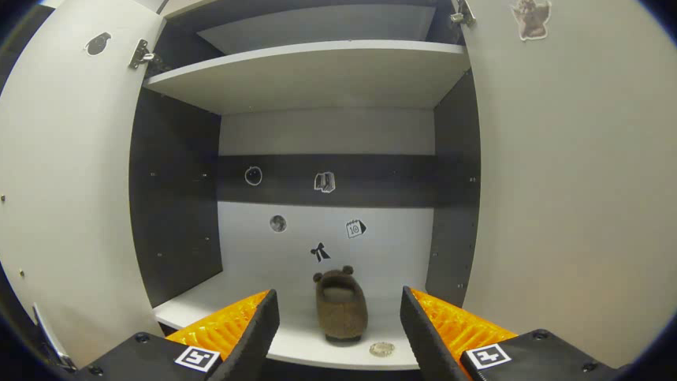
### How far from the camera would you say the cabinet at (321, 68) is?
I'd estimate 12.1 in.

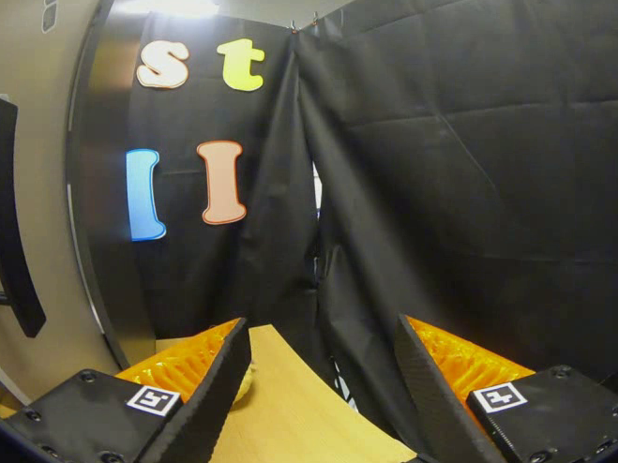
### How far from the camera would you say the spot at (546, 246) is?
I'd estimate 18.5 in.

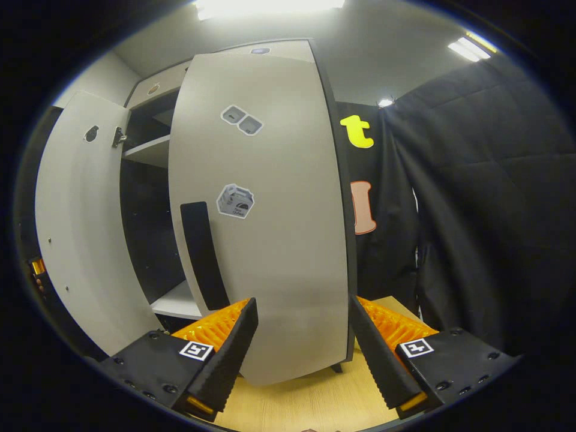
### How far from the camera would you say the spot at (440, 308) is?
I'd estimate 25.9 in.

